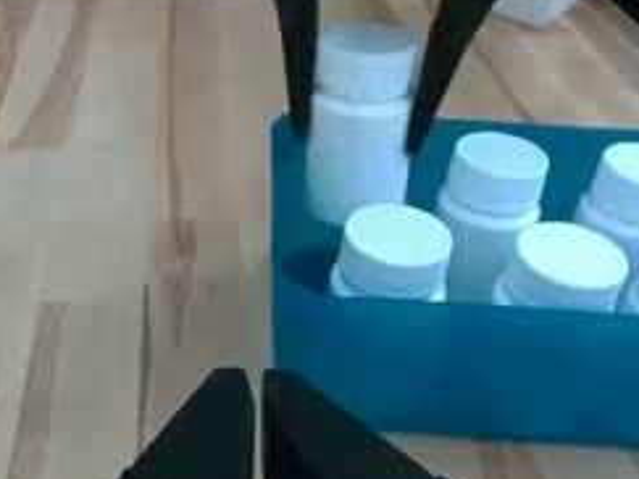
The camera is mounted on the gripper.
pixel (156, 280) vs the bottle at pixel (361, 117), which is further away The more distant is pixel (156, 280).
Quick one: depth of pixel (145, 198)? Approximately 42.8 centimeters.
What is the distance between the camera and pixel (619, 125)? I'd say 54.9 centimeters.
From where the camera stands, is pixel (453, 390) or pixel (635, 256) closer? Pixel (453, 390) is nearer.
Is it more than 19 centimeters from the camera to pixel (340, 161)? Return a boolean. true
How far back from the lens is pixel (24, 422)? Maybe 30.0 centimeters.
